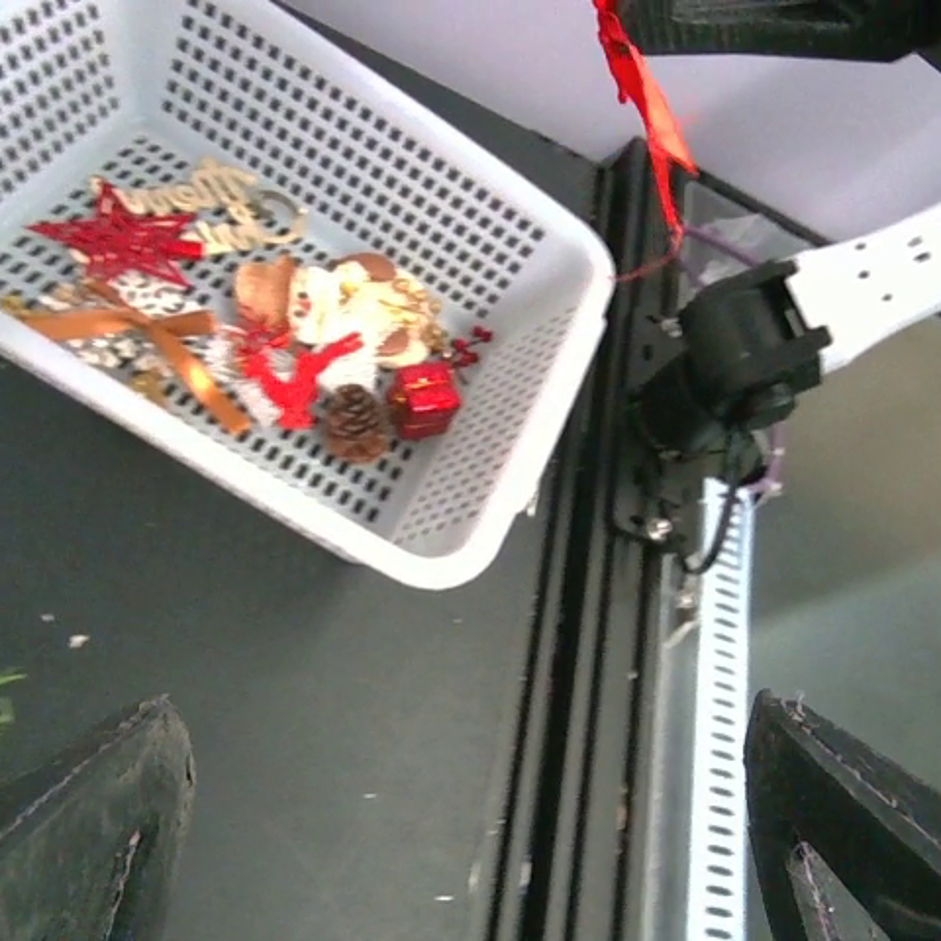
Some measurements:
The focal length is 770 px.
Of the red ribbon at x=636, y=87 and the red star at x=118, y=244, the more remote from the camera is the red star.
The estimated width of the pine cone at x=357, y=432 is 3.6 centimetres.
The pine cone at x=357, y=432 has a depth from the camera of 43.0 centimetres.
